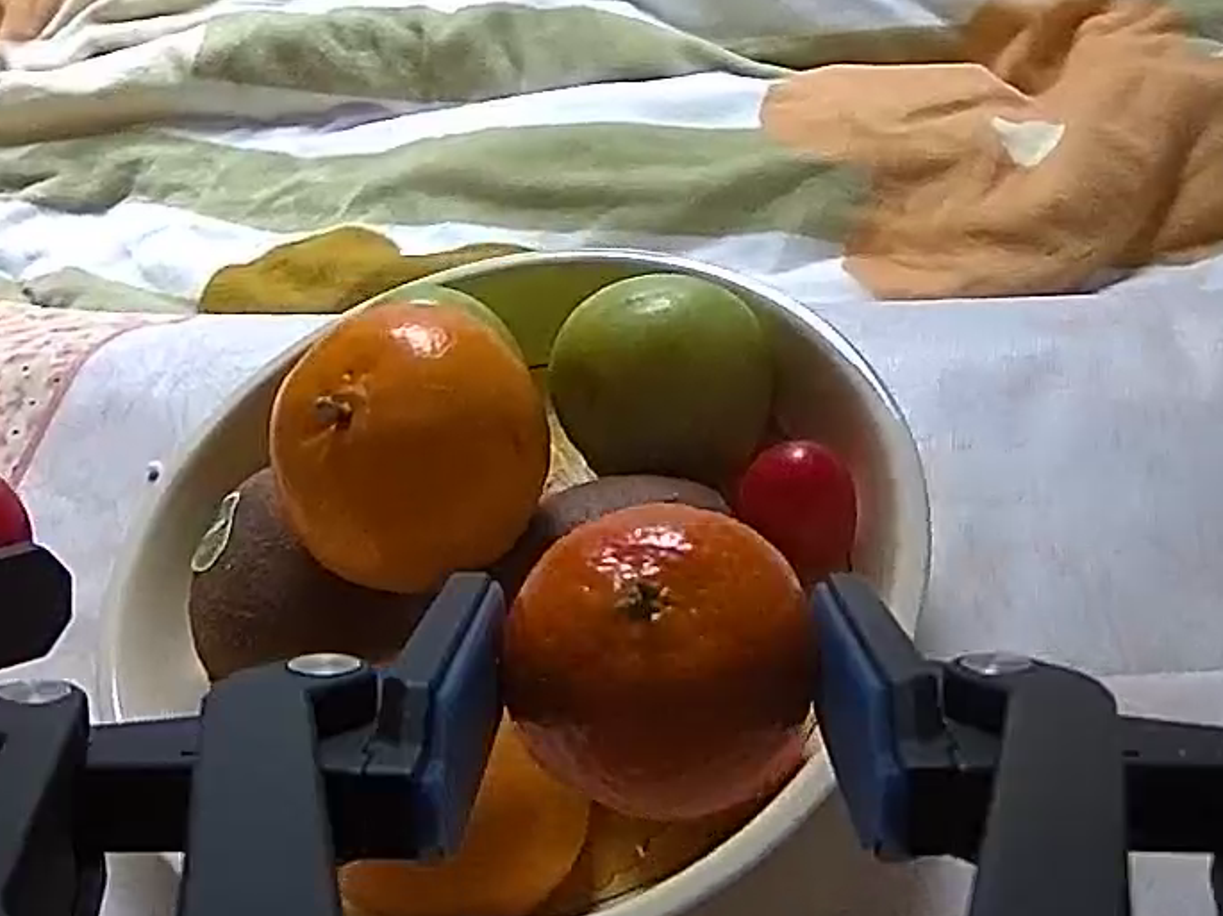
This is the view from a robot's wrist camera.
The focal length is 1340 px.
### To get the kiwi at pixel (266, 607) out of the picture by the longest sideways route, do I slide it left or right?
right

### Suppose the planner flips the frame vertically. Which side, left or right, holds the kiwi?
left

